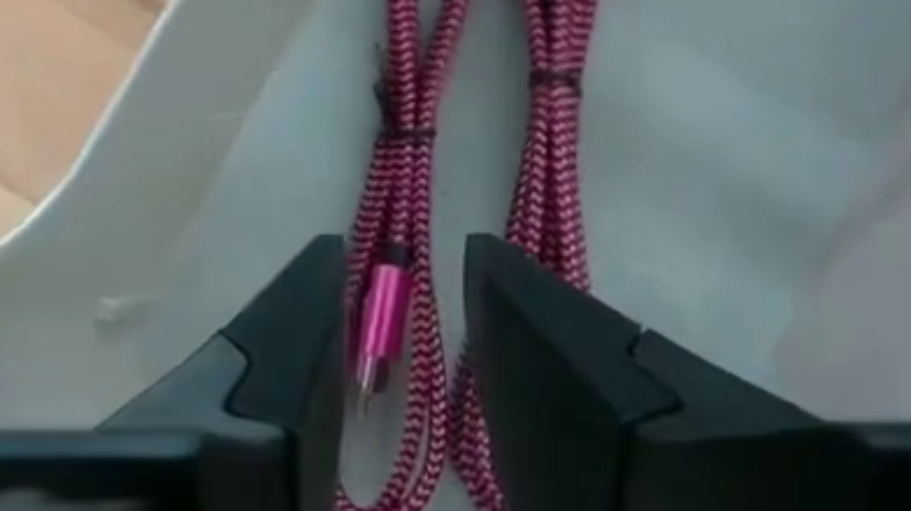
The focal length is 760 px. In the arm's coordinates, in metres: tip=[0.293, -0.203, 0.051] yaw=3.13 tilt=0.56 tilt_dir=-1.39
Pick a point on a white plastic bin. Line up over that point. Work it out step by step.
White plastic bin: at (842, 138)
Spot straight below the gripper: (428, 280)
Gap right in the picture ≈ 0.089 m
Gap up in the picture ≈ 0.031 m
Picture right, in the arm's axes = (cos(yaw), sin(yaw)) = (cos(3.13), sin(3.13)) = (-1.000, 0.012)
Picture up, in the arm's axes = (-sin(yaw), cos(yaw)) = (-0.012, -1.000)
Move = gap right * picture right + gap up * picture up = 0.089 * (-1.000, 0.012) + 0.031 * (-0.012, -1.000) = (-0.089, -0.030) m
New position = tip + move = (0.293, -0.203) + (-0.089, -0.030) = (0.204, -0.233) m
Distance to move = sqrt((-0.089)^2 + (-0.030)^2) = 0.094 m
Lined up before moving (within 0.02 m)? 0.094 >= 0.02, so no
